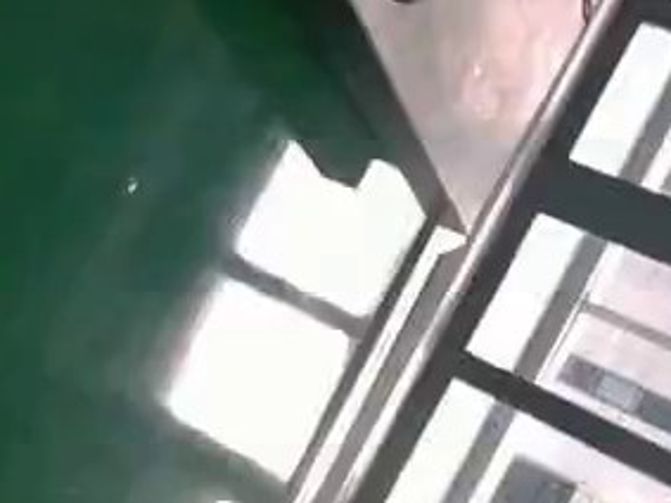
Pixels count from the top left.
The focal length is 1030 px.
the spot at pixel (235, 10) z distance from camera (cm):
58.1
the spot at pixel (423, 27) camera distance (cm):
62.8
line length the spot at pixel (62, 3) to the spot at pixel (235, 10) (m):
0.135
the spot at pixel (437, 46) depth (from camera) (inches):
25.9
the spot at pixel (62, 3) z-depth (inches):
18.3
